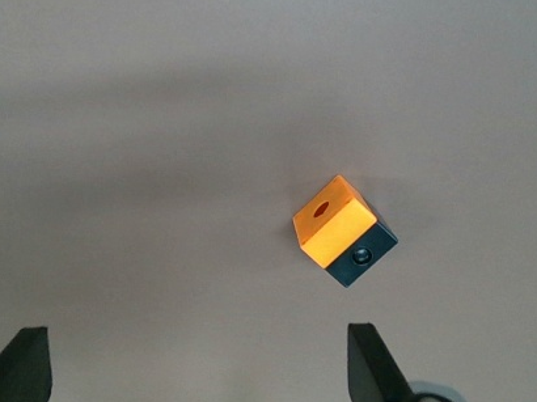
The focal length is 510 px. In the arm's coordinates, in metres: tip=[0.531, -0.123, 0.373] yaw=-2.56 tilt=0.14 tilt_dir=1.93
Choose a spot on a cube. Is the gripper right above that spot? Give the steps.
Cube: pixel (341, 231)
Spot straight below the gripper: (228, 115)
Gap right in the picture ≈ 0.107 m
Gap up in the picture ≈ -0.101 m
Picture right, in the arm's axes = (cos(yaw), sin(yaw)) = (cos(-2.56), sin(-2.56)) = (-0.836, -0.549)
Picture up, in the arm's axes = (-sin(yaw), cos(yaw)) = (0.549, -0.836)
Move = gap right × picture right + gap up × picture up = 0.107 × (-0.836, -0.549) + (-0.101) × (0.549, -0.836) = (-0.145, 0.026) m
Goal = tip + move = (0.531, -0.123) + (-0.145, 0.026) = (0.386, -0.097) m
Distance to move = √((-0.145)² + 0.026²) = 0.147 m
Lined up (within 0.02 m)? 0.147 ≥ 0.02, so no
